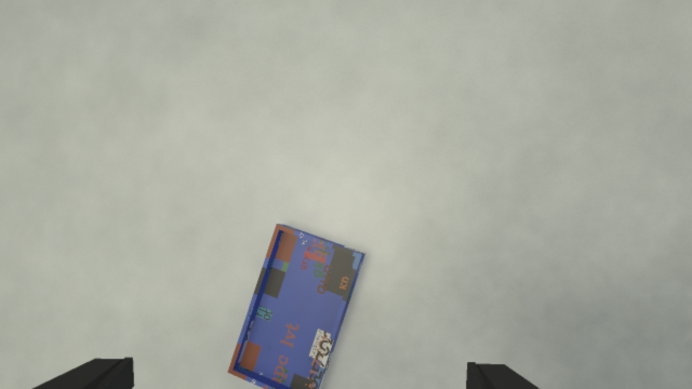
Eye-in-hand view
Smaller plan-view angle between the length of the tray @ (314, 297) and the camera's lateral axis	71°
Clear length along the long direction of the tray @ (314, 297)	74mm
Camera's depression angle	77°
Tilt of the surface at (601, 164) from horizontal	0°
